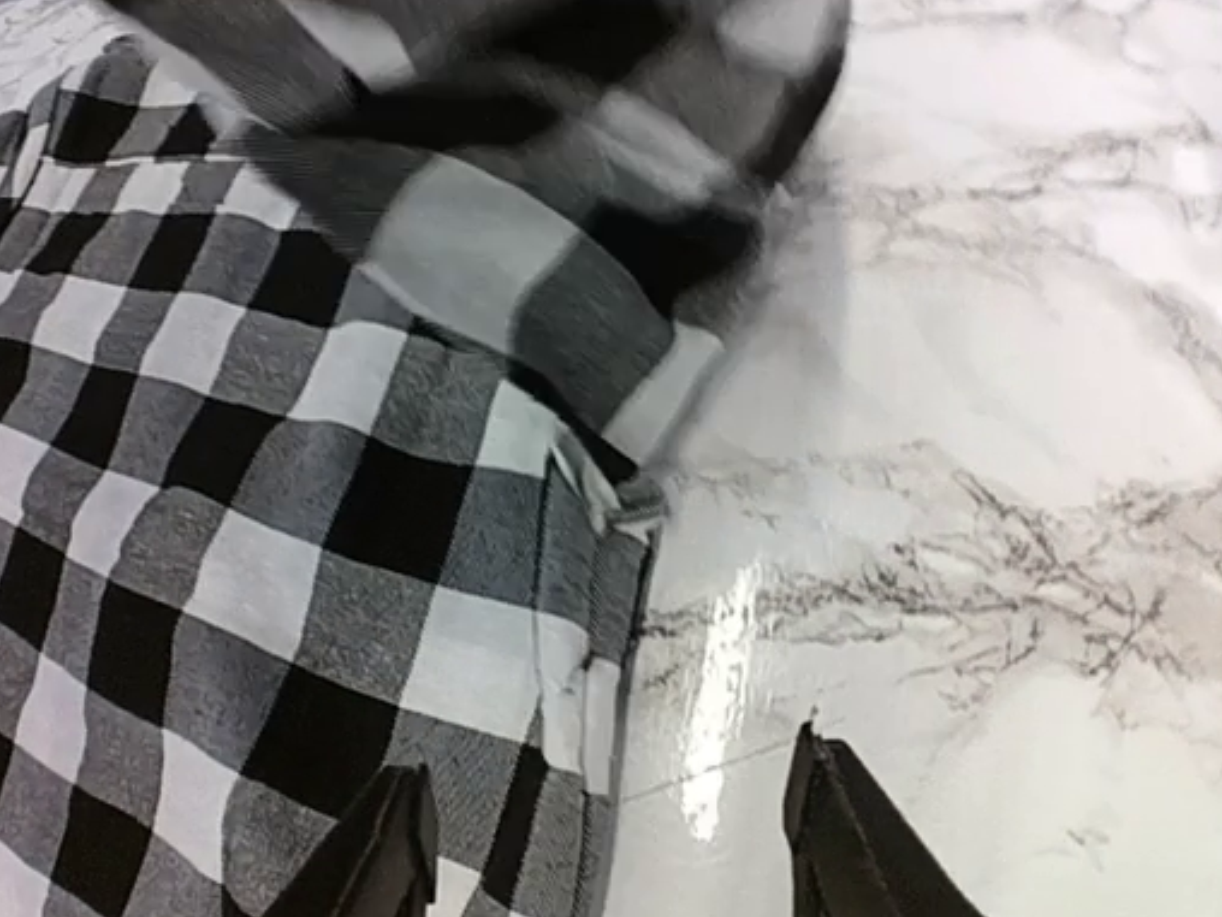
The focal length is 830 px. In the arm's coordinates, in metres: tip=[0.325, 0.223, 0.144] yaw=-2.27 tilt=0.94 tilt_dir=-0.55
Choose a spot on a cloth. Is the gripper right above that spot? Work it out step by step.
Cloth: at (246, 499)
Going straight down, the gripper lands at: (679, 786)
Gap right in the picture ≈ -0.137 m
Gap up in the picture ≈ 0.089 m
Picture right, in the arm's axes = (cos(yaw), sin(yaw)) = (cos(-2.27), sin(-2.27)) = (-0.644, -0.765)
Picture up, in the arm's axes = (-sin(yaw), cos(yaw)) = (0.765, -0.644)
Move = gap right · picture right + gap up · picture up = -0.137 · (-0.644, -0.765) + 0.089 · (0.765, -0.644) = (0.156, 0.047) m
New position = tip + move = (0.325, 0.223) + (0.156, 0.047) = (0.481, 0.270) m
Length of the move = √(0.156² + 0.047²) = 0.163 m
Lined up (within 0.02 m)? 0.163 ≥ 0.02, so no
